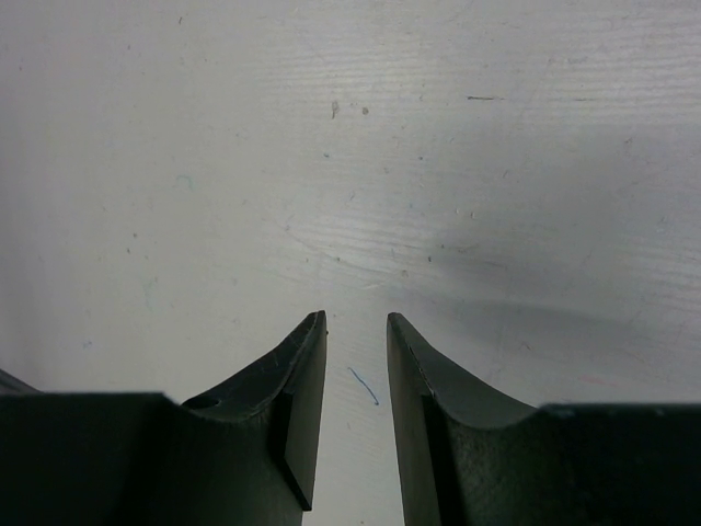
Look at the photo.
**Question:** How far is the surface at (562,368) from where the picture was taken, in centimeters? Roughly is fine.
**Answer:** 17cm

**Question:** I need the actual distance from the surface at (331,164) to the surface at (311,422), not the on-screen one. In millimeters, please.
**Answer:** 124mm

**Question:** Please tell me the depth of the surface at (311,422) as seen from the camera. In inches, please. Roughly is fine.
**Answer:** 4in

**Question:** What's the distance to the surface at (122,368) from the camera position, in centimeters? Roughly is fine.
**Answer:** 33cm

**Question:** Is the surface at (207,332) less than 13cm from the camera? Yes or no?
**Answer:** no

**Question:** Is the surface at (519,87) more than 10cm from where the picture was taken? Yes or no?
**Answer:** yes

